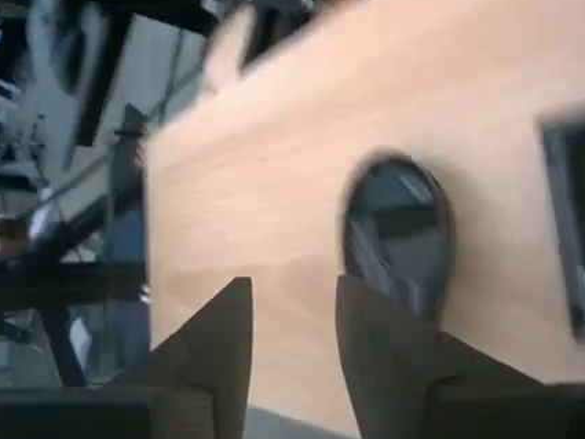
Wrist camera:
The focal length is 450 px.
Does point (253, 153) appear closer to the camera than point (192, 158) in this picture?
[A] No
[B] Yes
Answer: B
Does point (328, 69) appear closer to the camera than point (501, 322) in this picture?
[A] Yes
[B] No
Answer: B
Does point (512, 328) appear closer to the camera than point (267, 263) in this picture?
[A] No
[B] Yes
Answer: B
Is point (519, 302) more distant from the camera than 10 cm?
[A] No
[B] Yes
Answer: B
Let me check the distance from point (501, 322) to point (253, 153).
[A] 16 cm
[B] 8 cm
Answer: A
